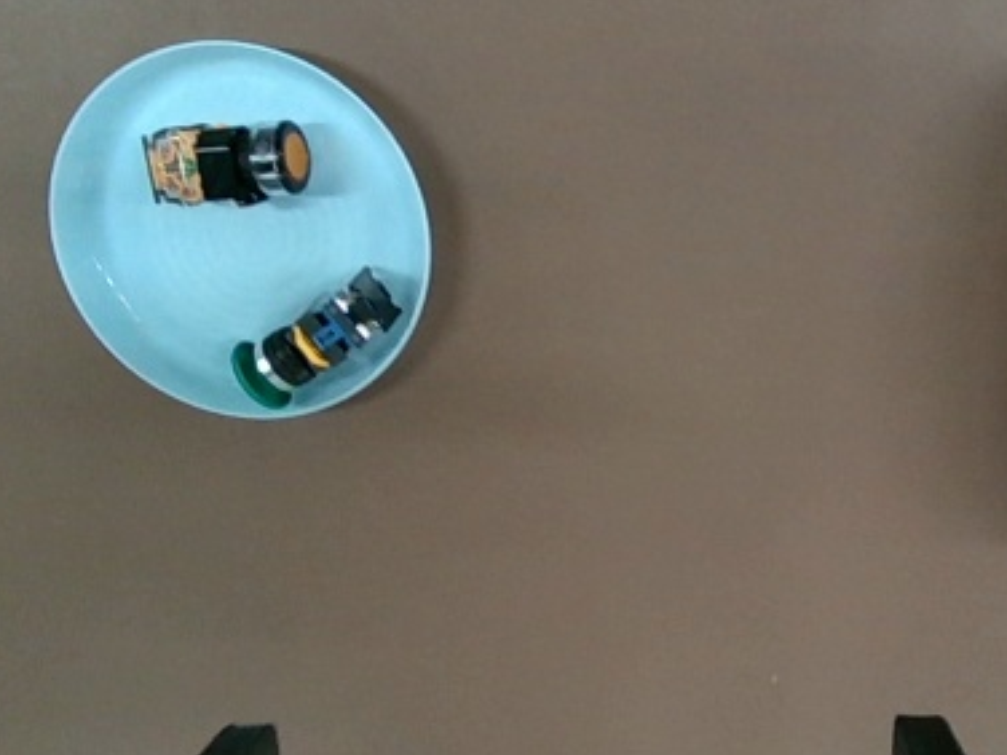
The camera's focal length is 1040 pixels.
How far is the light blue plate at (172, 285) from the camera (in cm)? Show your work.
True size ≈ 18.4 cm
Edges: (52, 228), (427, 228)
Size in pixels = 427 - 52 = 375 px
Depth = focal length * true size / size in pixels = 1040 * 18.4 / 375 = 51.0 cm
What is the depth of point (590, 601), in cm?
57.3
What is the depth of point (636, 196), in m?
0.507
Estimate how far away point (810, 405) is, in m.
0.537
